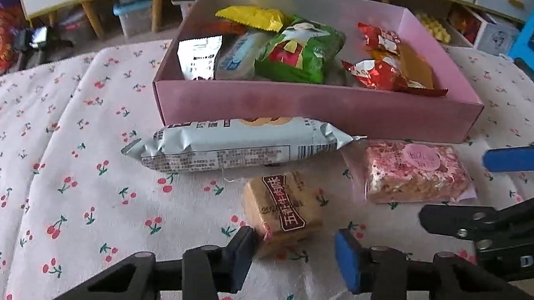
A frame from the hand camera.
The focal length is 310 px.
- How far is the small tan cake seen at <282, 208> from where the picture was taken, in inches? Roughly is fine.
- 6 inches
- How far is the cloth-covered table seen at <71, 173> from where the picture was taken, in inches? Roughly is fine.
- 7 inches
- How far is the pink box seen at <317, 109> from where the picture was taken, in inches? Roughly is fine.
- 8 inches
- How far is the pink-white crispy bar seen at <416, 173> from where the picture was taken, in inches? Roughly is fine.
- 7 inches
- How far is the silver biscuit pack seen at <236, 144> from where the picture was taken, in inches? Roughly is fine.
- 7 inches
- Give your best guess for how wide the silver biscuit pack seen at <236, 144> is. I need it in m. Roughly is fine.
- 0.03 meters
